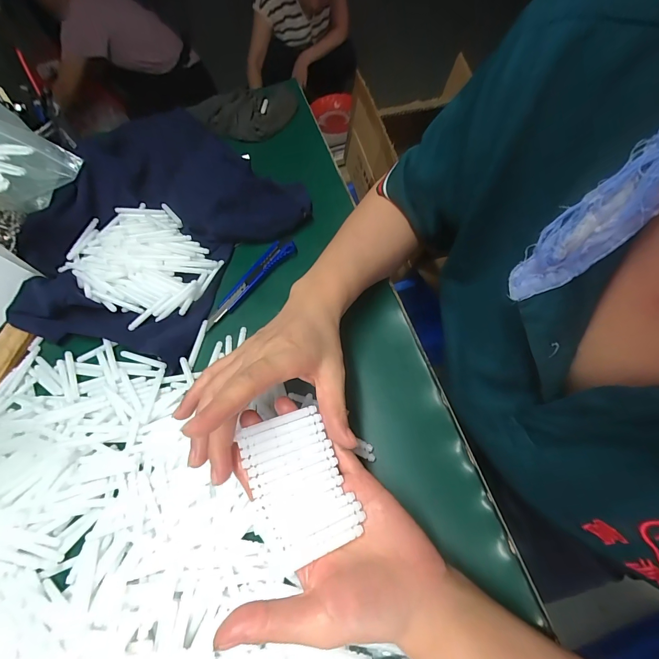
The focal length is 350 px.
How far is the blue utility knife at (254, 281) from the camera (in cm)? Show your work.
Opposite edges: (207, 321), (294, 242)
Real span across the view ≈ 12.8 cm
Span in the image = sqrt((294 - 207)^2 + (321 - 242)^2) = 118 px
Depth = focal length * real span / span in the image = 350 * 12.8 / 118 = 38.0 cm
